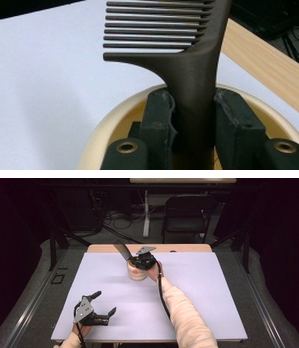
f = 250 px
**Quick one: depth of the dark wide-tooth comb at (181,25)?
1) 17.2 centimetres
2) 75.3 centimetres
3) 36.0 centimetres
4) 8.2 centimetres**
4)

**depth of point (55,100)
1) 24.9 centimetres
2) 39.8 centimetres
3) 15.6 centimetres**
1)

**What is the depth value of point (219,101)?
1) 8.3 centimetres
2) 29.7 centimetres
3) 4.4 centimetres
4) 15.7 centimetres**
1)

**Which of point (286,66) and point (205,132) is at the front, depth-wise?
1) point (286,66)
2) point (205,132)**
2)

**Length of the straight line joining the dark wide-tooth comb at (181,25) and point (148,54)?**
1.5 centimetres

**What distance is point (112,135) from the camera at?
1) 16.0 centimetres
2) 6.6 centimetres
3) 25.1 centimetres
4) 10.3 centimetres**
4)

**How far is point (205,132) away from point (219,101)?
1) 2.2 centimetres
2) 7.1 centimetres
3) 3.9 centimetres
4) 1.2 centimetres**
4)

